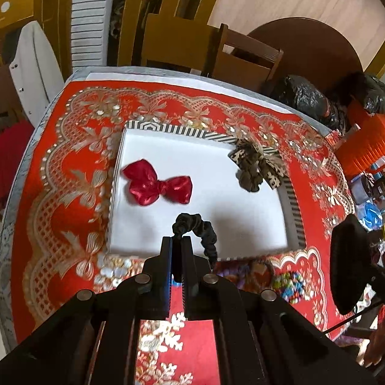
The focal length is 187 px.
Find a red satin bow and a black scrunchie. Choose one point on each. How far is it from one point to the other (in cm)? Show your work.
Red satin bow: at (158, 186), depth ≈ 27.4 cm
Black scrunchie: at (209, 233), depth ≈ 12.6 cm
Offset across the image ≈ 6.2 cm
Depth offset = 27.4 - 12.6 = 14.8 cm
Distance = sqrt(offset across the image^2 + depth offset^2) = sqrt(6.2^2 + 14.8^2) = 16.0 cm
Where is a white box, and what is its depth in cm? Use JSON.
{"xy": [207, 159], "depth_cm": 35.0}
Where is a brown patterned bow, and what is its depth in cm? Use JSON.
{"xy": [257, 166], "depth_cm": 35.2}
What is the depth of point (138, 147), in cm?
32.4
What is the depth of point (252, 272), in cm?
26.9
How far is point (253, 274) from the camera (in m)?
0.27
